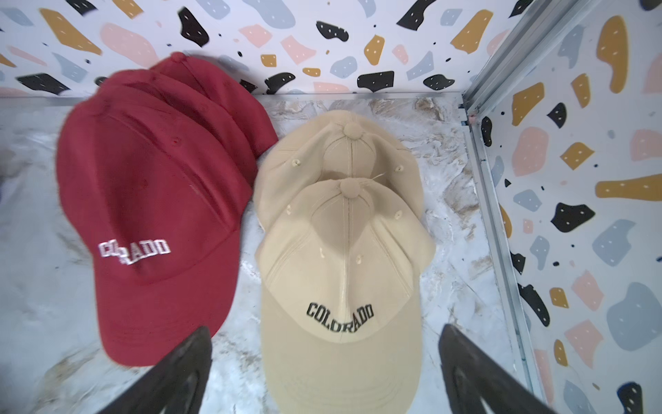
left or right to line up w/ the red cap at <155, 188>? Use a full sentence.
With the gripper as reference, the red cap at <155, 188> sits to the left.
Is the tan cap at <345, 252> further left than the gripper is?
No
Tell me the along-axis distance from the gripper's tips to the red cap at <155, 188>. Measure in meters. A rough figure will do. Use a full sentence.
The gripper's remaining advance to be level with the red cap at <155, 188> is 0.14 meters.
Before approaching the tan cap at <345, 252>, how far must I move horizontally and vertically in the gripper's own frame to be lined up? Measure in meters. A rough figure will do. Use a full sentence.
The alignment correction needed for the tan cap at <345, 252> in the end effector's frame is 0.02 meters to the right and 0.03 meters down.
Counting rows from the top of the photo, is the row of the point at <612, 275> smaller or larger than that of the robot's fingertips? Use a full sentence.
The row number is smaller for the point at <612, 275>.
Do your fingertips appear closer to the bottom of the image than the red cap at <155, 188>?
Yes.
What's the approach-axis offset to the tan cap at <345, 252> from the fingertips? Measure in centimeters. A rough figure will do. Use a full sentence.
Measured along the approach axis, the fingertips are short of the tan cap at <345, 252> by 9 centimeters.
